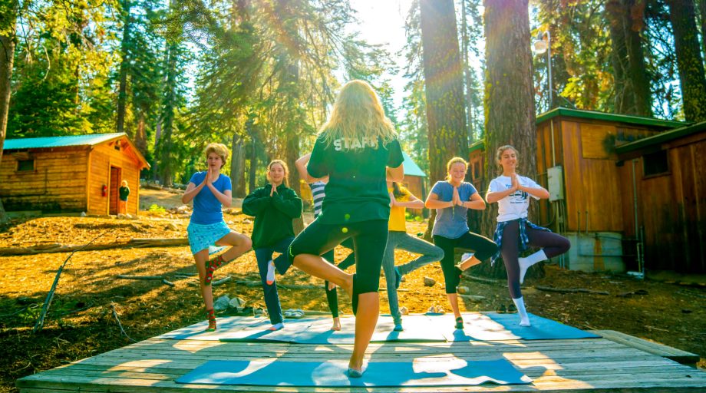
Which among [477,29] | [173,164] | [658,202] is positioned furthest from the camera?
[173,164]

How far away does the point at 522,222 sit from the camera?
205 inches

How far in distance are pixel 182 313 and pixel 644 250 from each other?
12.5 meters

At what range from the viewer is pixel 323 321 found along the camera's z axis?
5684 millimetres

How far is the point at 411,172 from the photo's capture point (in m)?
33.9

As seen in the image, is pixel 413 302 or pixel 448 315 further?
pixel 413 302

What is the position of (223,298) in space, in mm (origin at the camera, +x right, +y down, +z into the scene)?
(-2237, 1772, 7309)

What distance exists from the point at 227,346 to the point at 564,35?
17.6 m

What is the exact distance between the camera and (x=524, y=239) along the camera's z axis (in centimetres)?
514

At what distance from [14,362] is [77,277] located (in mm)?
5068

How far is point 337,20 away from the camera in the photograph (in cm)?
1156

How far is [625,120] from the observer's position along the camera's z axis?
12859mm

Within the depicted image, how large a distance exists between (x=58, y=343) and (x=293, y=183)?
834 centimetres

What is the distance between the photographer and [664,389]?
2.88 meters

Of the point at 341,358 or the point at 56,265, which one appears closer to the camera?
the point at 341,358

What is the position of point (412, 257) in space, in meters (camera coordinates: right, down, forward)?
(1.52, 1.56, 10.83)

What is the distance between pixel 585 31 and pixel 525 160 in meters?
11.8

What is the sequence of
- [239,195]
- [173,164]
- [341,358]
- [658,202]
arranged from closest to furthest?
[341,358], [658,202], [173,164], [239,195]

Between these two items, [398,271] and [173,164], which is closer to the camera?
[398,271]

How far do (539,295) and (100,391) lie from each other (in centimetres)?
771

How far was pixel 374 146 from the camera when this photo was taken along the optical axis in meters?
3.28

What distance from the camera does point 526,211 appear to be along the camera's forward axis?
208 inches

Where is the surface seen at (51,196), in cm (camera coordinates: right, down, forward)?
(-1528, -2, 2144)
